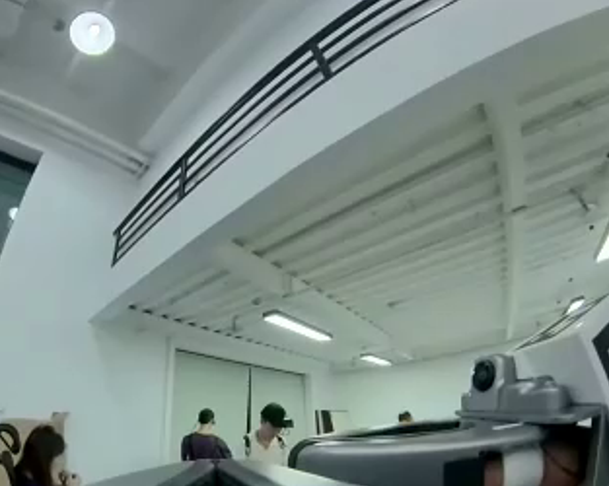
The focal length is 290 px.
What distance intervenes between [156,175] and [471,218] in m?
3.59

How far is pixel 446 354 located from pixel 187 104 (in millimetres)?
6515

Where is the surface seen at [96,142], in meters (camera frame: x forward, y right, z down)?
(3.505, -2.777, -1.594)

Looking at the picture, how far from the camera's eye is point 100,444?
2.11 metres

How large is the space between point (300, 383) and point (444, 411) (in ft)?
10.04

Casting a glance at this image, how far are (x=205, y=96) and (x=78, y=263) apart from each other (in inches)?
105.46

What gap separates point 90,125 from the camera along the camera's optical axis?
3.74 metres

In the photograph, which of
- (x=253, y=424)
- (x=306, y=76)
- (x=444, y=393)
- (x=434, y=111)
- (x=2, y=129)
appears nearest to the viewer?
(x=434, y=111)

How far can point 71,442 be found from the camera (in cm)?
186.6

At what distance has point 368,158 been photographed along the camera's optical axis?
155.4 centimetres

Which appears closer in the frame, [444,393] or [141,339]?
[141,339]

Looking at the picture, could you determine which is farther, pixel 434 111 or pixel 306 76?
pixel 306 76

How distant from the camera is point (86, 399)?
223.7cm

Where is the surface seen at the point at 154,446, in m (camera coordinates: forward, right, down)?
(2.631, -1.702, 2.429)

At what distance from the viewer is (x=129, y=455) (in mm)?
2311

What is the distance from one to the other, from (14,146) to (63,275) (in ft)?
6.76

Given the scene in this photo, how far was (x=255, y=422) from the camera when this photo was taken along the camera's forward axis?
14.216 ft

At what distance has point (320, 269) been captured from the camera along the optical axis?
2.87m

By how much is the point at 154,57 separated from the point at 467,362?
7.69 metres

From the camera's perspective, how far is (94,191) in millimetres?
3465

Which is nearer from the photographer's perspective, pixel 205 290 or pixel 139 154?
pixel 205 290

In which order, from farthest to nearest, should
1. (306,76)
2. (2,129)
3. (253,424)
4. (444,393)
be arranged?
(444,393), (253,424), (2,129), (306,76)

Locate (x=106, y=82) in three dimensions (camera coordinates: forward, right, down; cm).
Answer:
(372.4, -275.7, -264.9)
